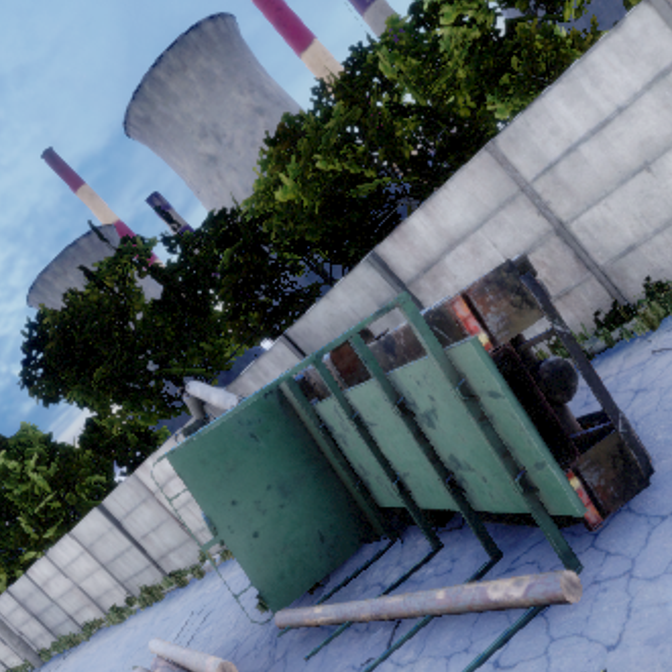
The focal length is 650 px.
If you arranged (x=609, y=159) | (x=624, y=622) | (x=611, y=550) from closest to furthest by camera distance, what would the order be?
(x=624, y=622) < (x=611, y=550) < (x=609, y=159)

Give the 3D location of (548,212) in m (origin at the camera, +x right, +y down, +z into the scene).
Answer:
(3.45, -1.92, 11.47)

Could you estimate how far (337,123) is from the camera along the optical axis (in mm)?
13065

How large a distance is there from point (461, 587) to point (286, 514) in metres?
4.48

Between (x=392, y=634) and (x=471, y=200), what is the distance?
7.41 m

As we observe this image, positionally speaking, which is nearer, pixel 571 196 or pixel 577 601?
pixel 577 601

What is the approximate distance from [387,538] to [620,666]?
5.90m

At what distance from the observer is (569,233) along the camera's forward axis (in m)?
11.5

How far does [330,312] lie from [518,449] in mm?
7848

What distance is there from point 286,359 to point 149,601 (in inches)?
460

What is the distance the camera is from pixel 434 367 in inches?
274

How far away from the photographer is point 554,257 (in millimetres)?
11790

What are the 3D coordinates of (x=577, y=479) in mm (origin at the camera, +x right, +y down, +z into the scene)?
(2441, 1514, 6738)

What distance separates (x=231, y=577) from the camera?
16.3 metres

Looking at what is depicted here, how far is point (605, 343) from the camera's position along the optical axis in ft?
36.0

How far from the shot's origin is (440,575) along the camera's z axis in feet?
28.1

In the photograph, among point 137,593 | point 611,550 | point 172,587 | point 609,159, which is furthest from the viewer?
point 137,593

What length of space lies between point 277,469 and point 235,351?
38.2 ft

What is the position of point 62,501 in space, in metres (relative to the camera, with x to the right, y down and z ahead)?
(-11.56, 7.04, 25.83)

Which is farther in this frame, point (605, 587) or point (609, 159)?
point (609, 159)

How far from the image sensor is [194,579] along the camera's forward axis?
1935 cm

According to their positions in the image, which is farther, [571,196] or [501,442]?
[571,196]

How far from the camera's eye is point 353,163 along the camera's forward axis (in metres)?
14.1
